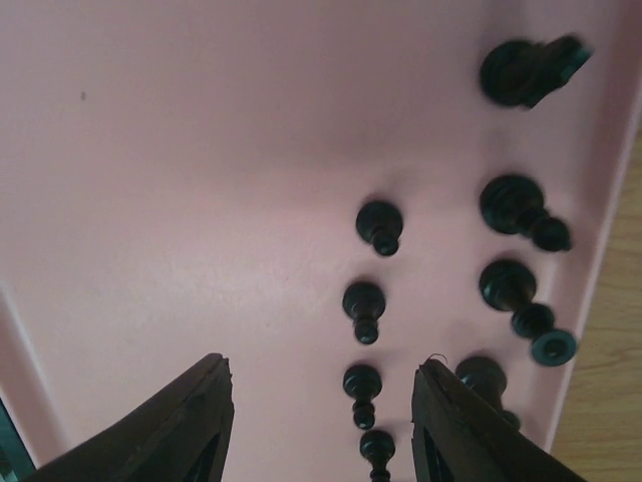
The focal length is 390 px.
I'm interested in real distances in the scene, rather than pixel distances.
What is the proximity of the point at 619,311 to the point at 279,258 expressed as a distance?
0.424 ft

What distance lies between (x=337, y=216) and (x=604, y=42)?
91 millimetres

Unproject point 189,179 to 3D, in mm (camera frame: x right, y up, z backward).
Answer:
(-44, 20, -131)

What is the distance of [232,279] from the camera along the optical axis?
14.5cm

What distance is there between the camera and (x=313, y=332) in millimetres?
153

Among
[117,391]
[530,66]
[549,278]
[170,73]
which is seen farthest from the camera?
[117,391]

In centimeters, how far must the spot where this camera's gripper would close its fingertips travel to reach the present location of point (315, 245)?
5.4

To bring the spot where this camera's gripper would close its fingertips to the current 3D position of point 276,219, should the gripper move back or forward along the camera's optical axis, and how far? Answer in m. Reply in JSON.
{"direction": "forward", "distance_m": 0.040}

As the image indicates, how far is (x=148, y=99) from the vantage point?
121 millimetres

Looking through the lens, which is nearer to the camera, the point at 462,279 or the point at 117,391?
the point at 462,279

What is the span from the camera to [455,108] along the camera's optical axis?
0.387 ft

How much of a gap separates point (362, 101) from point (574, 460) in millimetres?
186

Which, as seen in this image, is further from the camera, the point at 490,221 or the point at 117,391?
the point at 117,391

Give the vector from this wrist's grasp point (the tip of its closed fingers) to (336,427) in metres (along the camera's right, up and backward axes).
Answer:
(0.006, -0.048, -0.077)

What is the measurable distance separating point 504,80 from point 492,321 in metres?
0.086

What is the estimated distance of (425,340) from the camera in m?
0.152

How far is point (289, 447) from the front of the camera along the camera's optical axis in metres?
0.179

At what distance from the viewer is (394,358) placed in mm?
156

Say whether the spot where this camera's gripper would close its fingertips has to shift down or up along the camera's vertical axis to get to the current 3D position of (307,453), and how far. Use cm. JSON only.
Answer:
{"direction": "down", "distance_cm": 6.4}

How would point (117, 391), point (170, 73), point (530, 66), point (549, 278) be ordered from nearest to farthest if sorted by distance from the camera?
point (530, 66)
point (170, 73)
point (549, 278)
point (117, 391)

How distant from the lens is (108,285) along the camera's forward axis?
149 mm

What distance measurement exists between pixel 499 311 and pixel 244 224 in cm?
9.4

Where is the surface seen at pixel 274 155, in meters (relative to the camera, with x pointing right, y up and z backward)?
(-0.015, 0.027, -0.126)

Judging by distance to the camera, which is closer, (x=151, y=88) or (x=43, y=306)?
(x=151, y=88)

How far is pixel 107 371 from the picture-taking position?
16.6 cm

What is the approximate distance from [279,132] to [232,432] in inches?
5.31

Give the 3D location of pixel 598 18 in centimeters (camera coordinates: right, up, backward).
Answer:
(7.6, 6.1, -10.7)
